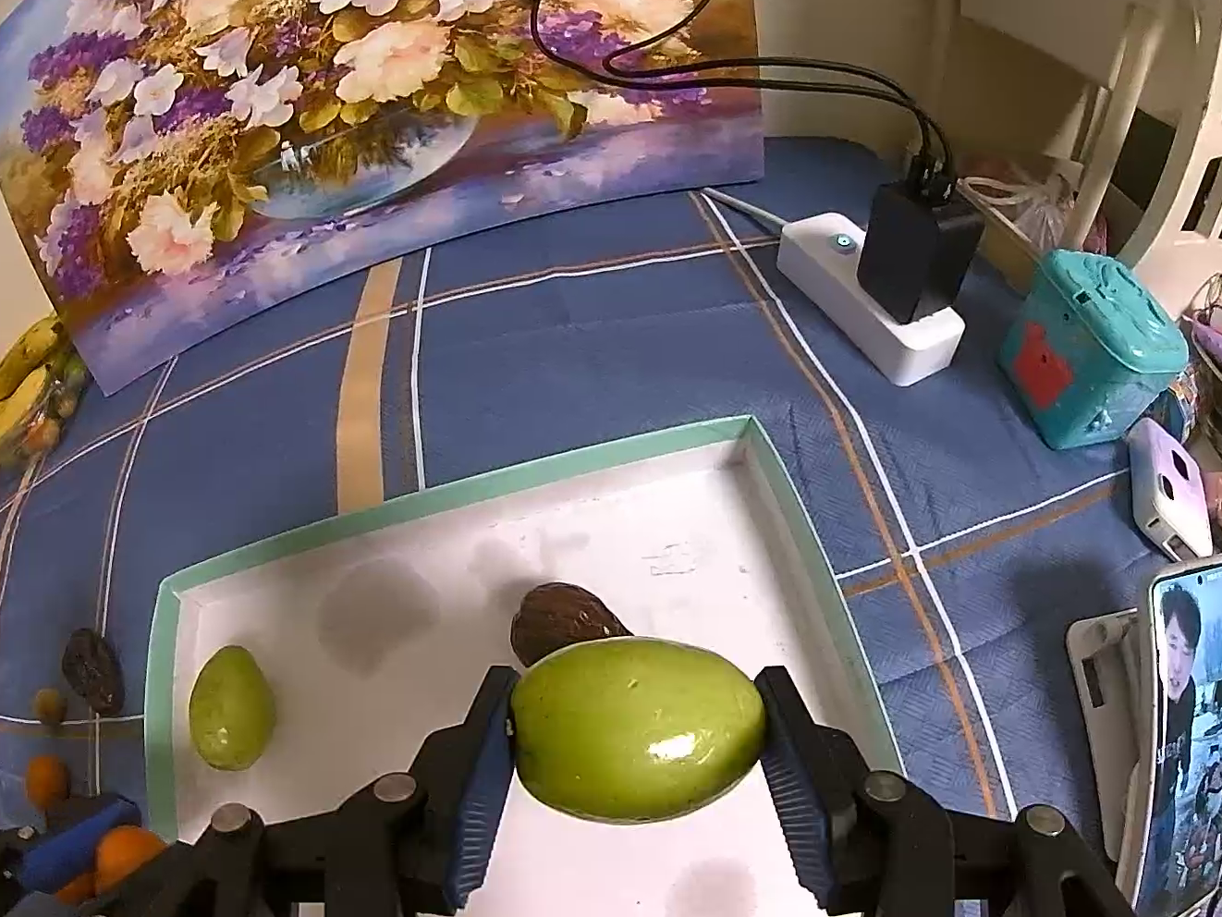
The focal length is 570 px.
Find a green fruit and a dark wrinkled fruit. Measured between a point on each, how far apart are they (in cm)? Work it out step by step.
Green fruit: at (627, 727), depth ≈ 9.3 cm
Dark wrinkled fruit: at (560, 615), depth ≈ 19.0 cm
Gap across the image ≈ 2.4 cm
Depth gap = 19.0 − 9.3 = 9.7 cm
Straight-line distance = √(gap across the image² + depth gap²) = √(2.4² + 9.7²) = 10.0 cm
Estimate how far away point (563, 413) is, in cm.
26.3
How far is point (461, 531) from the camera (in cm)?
23.9
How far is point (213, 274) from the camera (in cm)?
30.7
